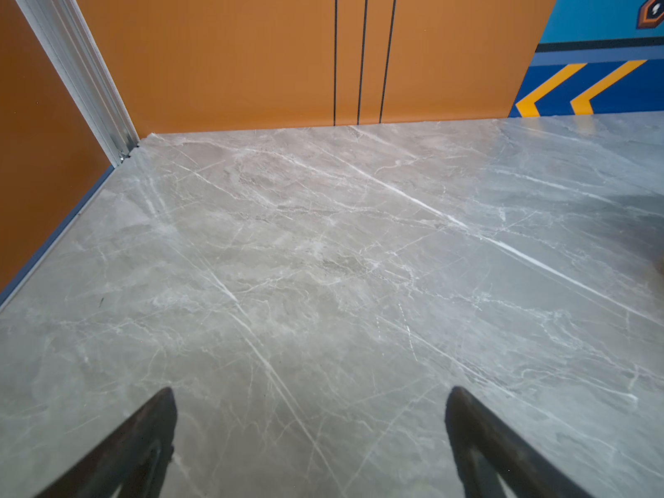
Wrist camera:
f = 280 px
What's the distance to pixel <117, 25> from the camera position? A rough figure will do.
=> I'd estimate 340 mm.
Say which is nearer to the lens: pixel <494, 322> or pixel <212, 134>.
=> The closer one is pixel <494, 322>.
depth from camera for pixel <212, 251>
A rough figure will do.
=> Around 247 mm.
Is the distance from the camera to pixel <275, 391> smaller than the distance from the camera to pixel <589, 133>?
=> yes
Please report the distance between the lens and pixel <230, 360>. A rough figure will do.
=> Pixel <230, 360> sits about 182 mm away.
What's the length of the vector from pixel <230, 360> to pixel <212, 251>? A rough figure will do.
=> They're about 102 mm apart.
